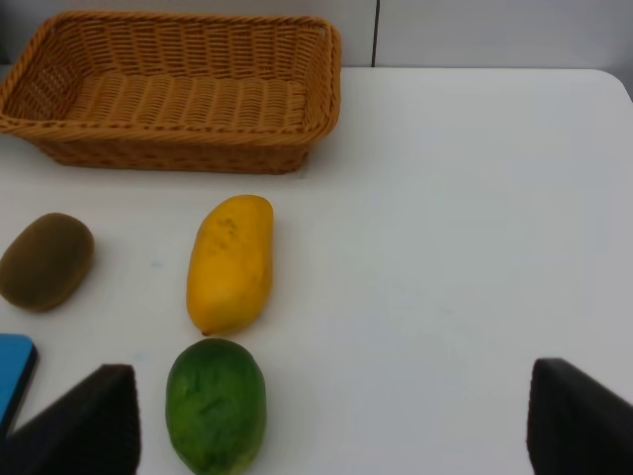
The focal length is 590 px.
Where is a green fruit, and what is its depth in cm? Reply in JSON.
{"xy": [217, 404], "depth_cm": 32.4}
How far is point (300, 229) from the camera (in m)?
0.491
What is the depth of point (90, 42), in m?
0.587
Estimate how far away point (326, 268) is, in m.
0.464
